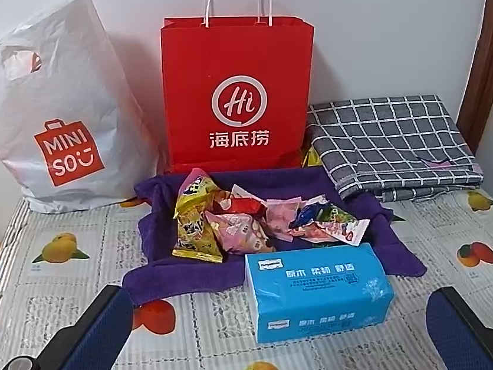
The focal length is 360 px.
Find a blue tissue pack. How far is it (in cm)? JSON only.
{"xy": [307, 292], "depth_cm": 36.8}
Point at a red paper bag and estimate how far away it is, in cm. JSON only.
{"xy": [235, 76], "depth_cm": 51.6}
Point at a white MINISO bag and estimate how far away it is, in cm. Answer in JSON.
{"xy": [61, 114], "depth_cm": 42.9}
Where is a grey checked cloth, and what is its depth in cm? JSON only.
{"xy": [402, 148], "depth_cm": 67.4}
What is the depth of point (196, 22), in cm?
54.1
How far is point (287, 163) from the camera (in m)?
0.631
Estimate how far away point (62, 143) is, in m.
0.465
